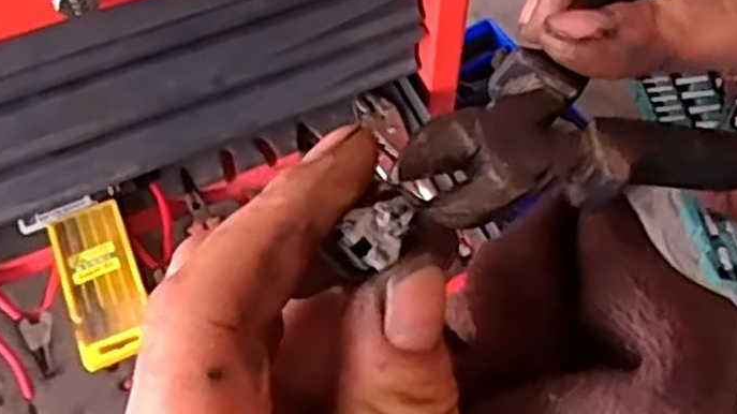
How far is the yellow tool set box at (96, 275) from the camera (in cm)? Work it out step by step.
Endpoints: (81, 208), (123, 362)
True size ≈ 15.1 cm
Size in the image = √((123 - 81)² + (362 - 208)²) = 160 px
Focal length ≈ 820 px
Depth = focal length × true size / size in the image = 820 × 15.1 / 160 = 77.4 cm
